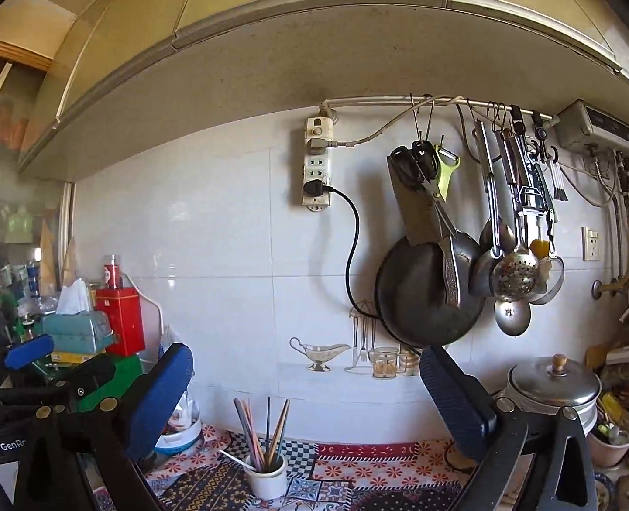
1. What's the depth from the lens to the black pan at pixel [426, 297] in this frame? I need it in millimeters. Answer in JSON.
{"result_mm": 447}
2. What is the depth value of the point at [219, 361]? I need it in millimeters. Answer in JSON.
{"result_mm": 610}
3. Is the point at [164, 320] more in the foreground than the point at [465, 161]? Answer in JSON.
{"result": false}
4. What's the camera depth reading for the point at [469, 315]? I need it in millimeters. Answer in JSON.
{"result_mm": 446}
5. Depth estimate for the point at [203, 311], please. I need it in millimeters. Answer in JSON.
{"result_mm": 616}
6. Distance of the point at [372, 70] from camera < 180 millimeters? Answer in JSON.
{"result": false}
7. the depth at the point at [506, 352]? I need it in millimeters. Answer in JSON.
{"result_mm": 477}
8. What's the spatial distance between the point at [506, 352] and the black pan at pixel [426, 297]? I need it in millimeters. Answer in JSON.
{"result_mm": 286}
